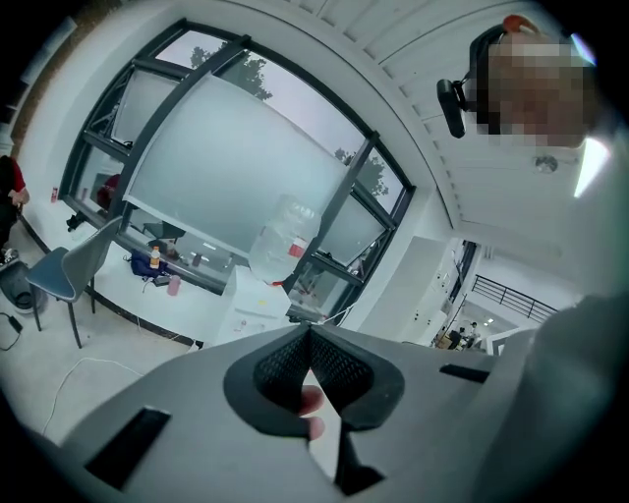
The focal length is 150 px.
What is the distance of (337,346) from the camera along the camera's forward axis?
0.247 ft

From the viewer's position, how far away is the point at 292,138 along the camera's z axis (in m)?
1.086

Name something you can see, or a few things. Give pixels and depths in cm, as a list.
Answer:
- dispenser [257, 307]: 66.2 cm

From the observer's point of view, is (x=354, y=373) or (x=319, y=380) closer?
(x=354, y=373)

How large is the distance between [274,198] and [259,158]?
1.155ft

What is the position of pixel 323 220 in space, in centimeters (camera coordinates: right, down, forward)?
(11.1, -27.8, 133.3)

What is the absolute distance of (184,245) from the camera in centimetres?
106.4

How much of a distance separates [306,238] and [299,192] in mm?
685

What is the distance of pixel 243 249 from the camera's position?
1196 mm

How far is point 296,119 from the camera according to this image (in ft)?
3.454

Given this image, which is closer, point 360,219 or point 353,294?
point 360,219

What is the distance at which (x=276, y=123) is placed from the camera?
3.280ft

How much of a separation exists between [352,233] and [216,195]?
1.396 m

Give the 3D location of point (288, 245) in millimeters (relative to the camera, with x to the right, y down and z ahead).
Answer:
(-108, -27, 681)

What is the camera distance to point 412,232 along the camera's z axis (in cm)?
155.9

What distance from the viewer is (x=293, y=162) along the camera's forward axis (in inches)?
45.23

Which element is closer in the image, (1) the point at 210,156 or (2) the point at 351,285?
(1) the point at 210,156

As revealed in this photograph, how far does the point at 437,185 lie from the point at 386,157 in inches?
31.74
